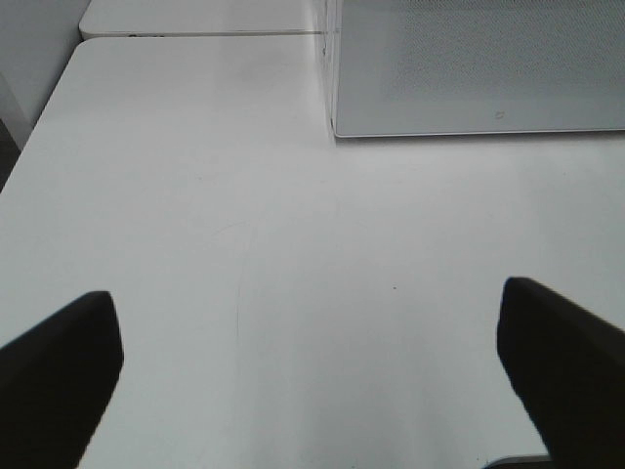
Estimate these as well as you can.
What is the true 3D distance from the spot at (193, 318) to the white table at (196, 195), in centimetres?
14.1 centimetres
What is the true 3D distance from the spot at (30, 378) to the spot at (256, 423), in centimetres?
29.5 centimetres
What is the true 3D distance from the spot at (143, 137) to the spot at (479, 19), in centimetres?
37.7 centimetres
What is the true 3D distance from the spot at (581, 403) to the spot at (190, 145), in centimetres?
50.8 centimetres
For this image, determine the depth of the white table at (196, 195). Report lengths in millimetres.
499 millimetres
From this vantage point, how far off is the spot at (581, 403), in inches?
3.6 inches
